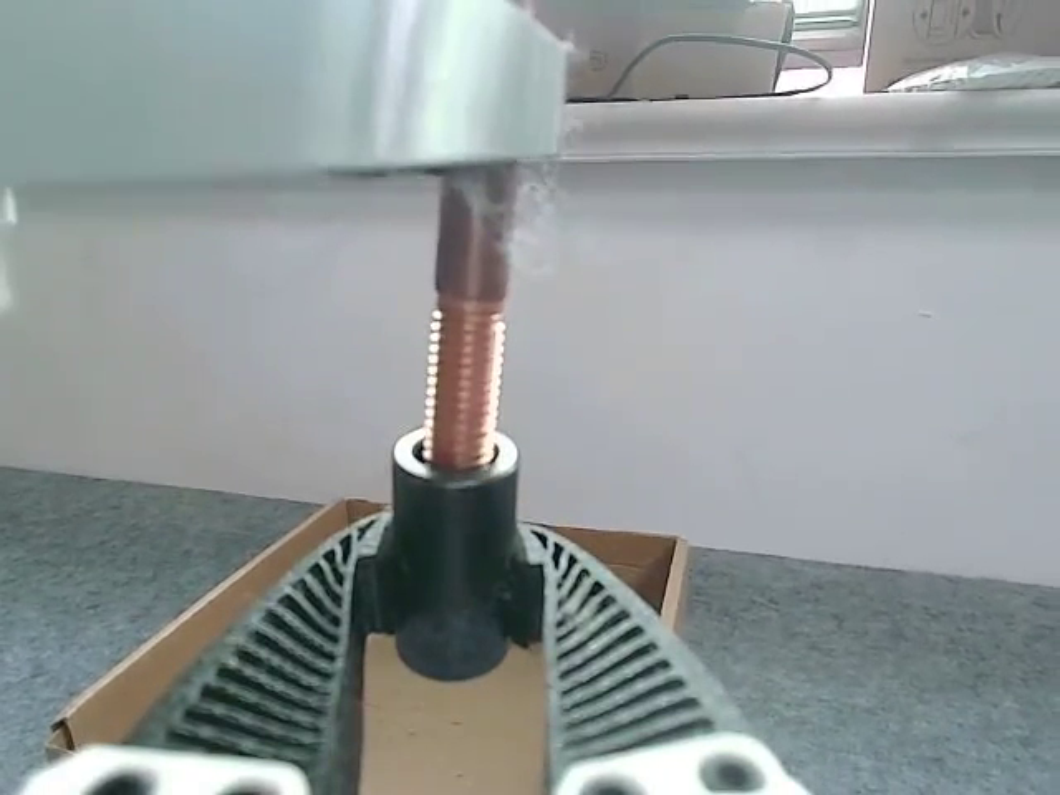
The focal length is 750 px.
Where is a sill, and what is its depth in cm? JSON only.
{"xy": [999, 123], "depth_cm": 33.0}
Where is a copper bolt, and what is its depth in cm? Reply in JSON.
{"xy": [472, 265], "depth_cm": 9.2}
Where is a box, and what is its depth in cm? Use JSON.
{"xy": [418, 716], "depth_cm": 34.3}
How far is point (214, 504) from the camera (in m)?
0.54
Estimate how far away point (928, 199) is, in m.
0.37
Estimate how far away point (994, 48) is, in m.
0.37
